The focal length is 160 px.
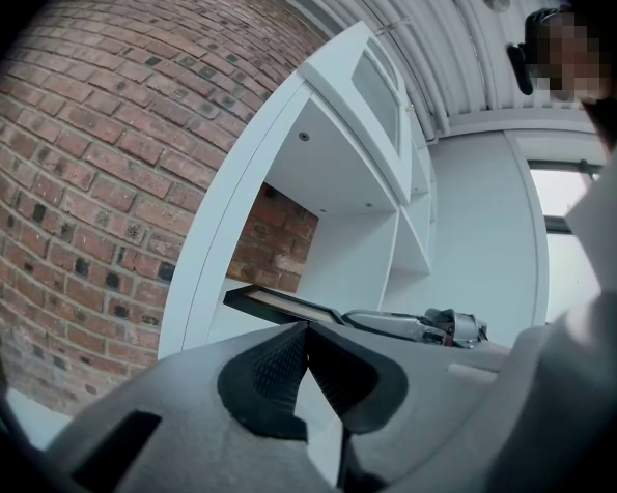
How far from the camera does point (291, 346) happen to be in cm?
8.2

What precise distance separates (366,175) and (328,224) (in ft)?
0.678

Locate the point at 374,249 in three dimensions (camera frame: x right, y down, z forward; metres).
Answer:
(0.133, 0.005, 0.300)

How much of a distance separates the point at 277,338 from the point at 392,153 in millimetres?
303

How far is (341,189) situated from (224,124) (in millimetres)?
362

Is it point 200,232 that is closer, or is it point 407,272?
point 200,232

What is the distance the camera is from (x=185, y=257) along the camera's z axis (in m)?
0.078

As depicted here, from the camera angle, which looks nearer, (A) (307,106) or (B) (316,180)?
(A) (307,106)

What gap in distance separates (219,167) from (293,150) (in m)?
0.239

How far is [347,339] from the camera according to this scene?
0.078 metres

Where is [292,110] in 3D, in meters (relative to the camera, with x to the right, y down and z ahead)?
(-0.014, -0.128, 0.119)

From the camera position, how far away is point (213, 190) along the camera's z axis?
8.6 cm

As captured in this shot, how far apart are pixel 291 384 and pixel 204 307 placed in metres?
0.075

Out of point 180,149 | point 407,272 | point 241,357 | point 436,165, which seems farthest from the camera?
point 436,165

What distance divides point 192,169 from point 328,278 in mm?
414

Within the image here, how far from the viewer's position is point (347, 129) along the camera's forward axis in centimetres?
17.1

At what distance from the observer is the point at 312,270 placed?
40.5cm

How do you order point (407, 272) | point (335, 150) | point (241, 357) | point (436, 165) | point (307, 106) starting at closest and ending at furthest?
1. point (241, 357)
2. point (307, 106)
3. point (335, 150)
4. point (407, 272)
5. point (436, 165)

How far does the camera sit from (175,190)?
0.910ft

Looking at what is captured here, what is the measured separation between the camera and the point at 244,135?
94 mm

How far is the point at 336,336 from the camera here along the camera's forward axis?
8.3 centimetres

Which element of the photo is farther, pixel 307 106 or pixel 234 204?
pixel 307 106

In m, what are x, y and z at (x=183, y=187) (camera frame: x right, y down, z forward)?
(-0.286, -0.135, 0.288)
